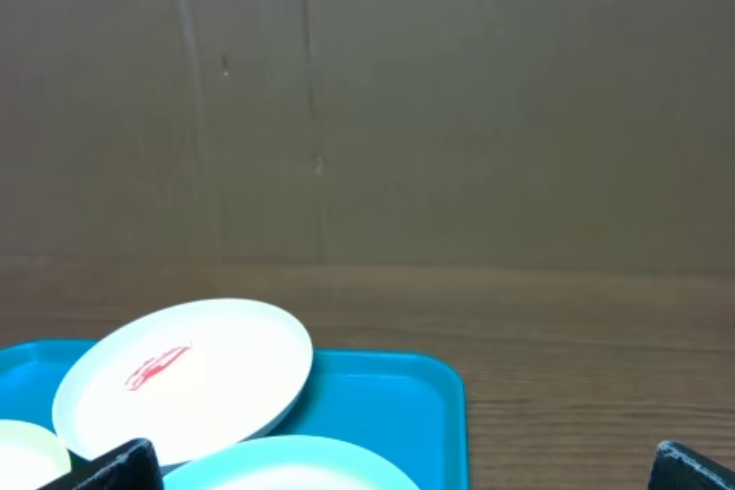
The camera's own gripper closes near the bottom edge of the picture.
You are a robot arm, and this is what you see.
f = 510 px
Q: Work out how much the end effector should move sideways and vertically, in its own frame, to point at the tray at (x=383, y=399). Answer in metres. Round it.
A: Left: 0.02 metres / down: 0.17 metres.
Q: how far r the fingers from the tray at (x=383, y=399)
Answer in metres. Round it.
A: 0.30 metres.
